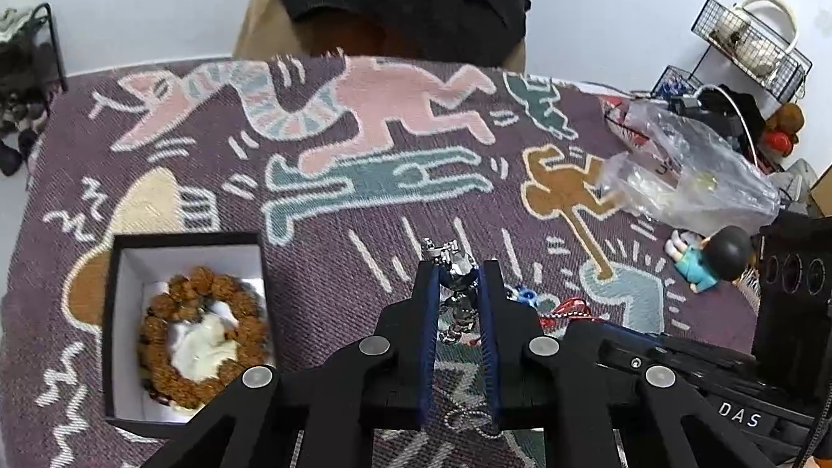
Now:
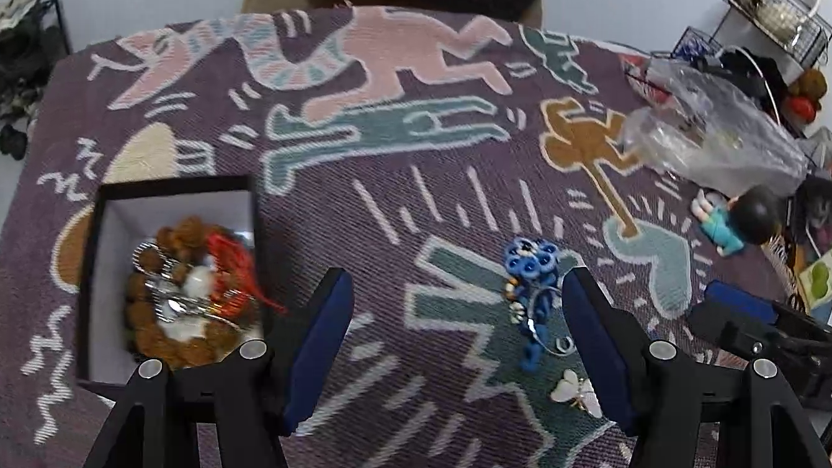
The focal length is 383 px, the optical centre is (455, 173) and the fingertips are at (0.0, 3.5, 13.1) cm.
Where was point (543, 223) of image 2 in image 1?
[523, 270]
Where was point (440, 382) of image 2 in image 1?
[431, 415]
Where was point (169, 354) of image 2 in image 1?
[183, 392]
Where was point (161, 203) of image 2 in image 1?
[174, 254]
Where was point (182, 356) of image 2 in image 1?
[195, 394]
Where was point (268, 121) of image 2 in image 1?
[267, 172]
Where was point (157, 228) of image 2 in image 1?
[169, 276]
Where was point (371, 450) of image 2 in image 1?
out of view
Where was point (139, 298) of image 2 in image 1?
[154, 340]
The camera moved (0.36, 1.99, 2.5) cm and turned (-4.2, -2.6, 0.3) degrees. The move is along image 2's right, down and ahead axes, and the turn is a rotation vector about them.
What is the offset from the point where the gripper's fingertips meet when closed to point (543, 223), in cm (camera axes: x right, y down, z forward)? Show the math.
Match in image 1: (523, 270)
Lens distortion: too large to triangulate
Depth ≈ 30.4 cm
Right of the camera ≈ 7.1 cm
Down from the camera ≈ 4.1 cm
Offset = (right, down, depth) - fingertips = (7.1, 4.1, 30.4) - (0.0, 3.5, 13.1) = (7.1, 0.6, 17.3) cm
Between the fingers? no
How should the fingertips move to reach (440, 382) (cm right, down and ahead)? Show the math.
Match in image 1: (431, 415)
Lens distortion: too large to triangulate
Depth ≈ 19.9 cm
Right of the camera ≈ -0.9 cm
Down from the camera ≈ 12.2 cm
Offset = (right, down, depth) - fingertips = (-0.9, 12.2, 19.9) - (0.0, 3.5, 13.1) = (-0.9, 8.7, 6.8) cm
Between the fingers? no
